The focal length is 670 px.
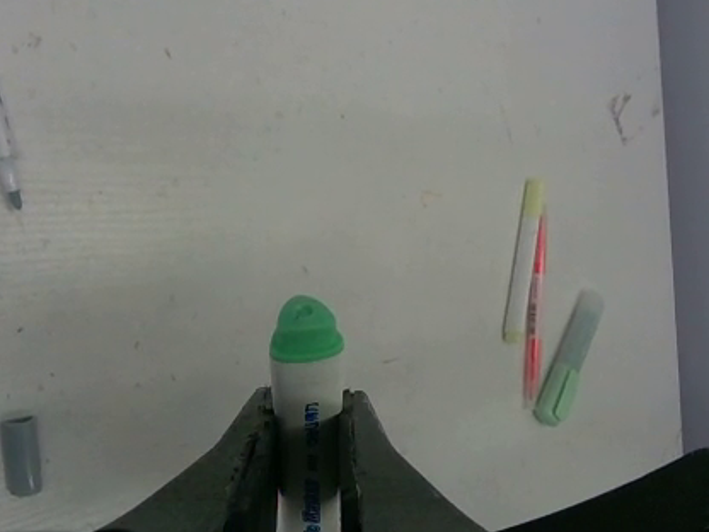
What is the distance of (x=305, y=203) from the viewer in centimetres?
36.6

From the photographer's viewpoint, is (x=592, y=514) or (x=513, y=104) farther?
(x=513, y=104)

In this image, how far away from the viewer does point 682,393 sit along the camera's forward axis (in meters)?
0.718

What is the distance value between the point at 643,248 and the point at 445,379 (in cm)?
29.5

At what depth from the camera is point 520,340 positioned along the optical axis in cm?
48.9

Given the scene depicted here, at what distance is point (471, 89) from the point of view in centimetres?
46.3

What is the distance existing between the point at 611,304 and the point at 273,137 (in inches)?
14.35

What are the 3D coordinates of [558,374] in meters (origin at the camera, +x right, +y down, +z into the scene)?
(0.157, 0.084, 0.508)

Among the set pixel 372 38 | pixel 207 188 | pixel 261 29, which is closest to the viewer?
pixel 207 188

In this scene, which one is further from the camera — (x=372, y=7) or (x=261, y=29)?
(x=372, y=7)

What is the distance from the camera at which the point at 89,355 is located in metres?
0.287

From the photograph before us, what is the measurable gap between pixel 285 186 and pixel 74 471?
0.567 ft

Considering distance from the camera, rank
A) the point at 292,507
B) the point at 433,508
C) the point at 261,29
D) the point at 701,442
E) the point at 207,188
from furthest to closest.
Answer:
the point at 701,442 → the point at 261,29 → the point at 207,188 → the point at 292,507 → the point at 433,508

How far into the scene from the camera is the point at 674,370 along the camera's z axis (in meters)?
0.659

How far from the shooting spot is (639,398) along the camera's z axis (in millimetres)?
608

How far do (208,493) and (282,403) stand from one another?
3.7cm

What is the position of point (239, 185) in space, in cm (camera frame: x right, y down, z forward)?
(-5.8, -4.1, 33.9)

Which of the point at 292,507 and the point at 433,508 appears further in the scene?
the point at 292,507

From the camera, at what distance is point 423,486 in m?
0.089

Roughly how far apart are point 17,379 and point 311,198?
0.173 meters

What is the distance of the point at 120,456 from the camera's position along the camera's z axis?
0.964 ft

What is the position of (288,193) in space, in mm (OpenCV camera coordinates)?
(-35, -39, 360)

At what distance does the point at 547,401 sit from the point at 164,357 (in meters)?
0.307
